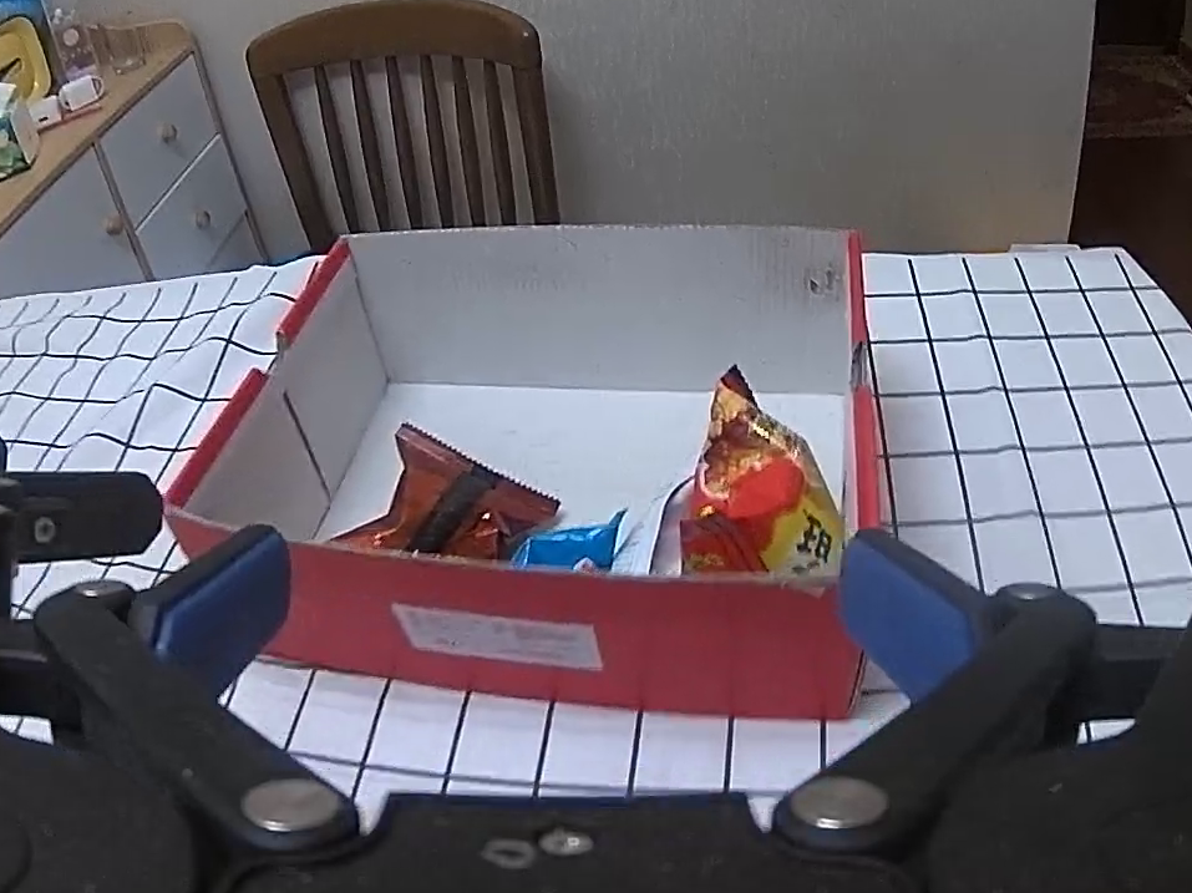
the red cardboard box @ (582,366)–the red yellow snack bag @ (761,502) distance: 20.0 cm
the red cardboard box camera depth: 51.5 cm
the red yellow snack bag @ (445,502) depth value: 40.6 cm
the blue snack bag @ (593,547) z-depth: 38.0 cm
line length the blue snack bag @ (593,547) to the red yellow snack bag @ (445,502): 7.2 cm
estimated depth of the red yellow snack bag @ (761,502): 33.0 cm
